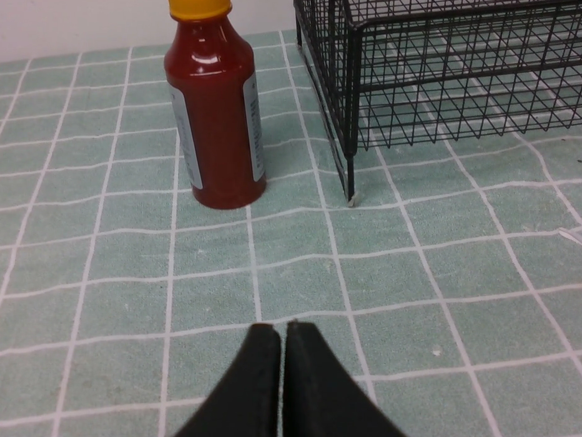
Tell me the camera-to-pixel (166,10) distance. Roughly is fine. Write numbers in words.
fifty-three centimetres
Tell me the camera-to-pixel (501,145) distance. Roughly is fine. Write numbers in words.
forty centimetres
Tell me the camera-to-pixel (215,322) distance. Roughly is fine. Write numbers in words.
twenty-nine centimetres
